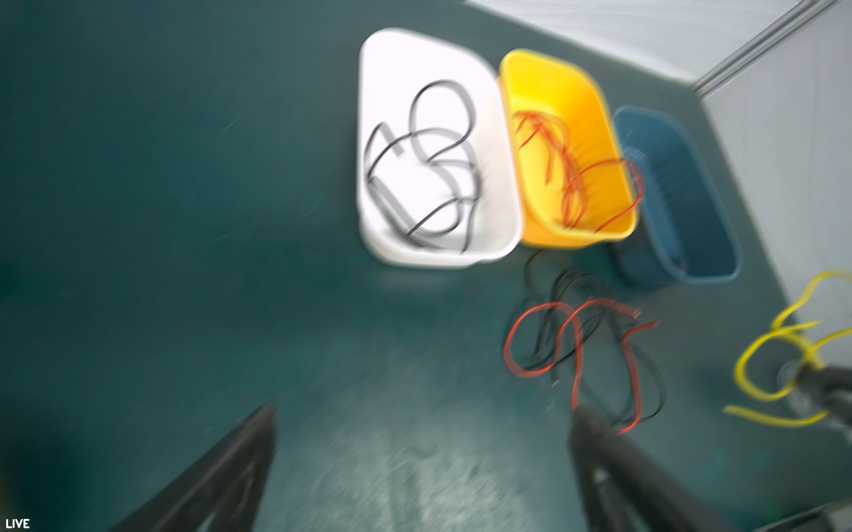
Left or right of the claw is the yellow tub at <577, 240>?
Right
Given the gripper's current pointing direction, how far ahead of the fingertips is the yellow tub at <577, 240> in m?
0.240 meters
